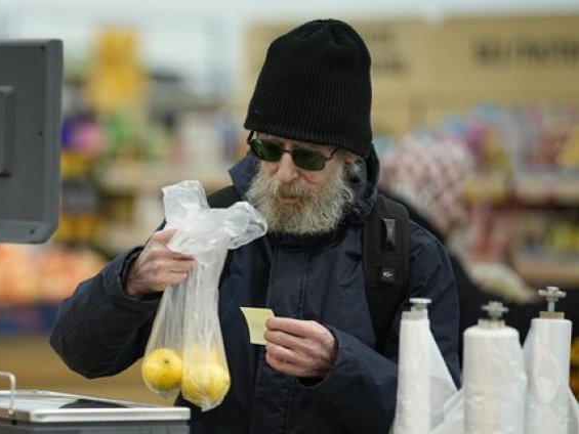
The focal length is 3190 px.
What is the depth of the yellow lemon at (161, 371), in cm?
599.6
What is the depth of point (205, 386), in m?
5.957
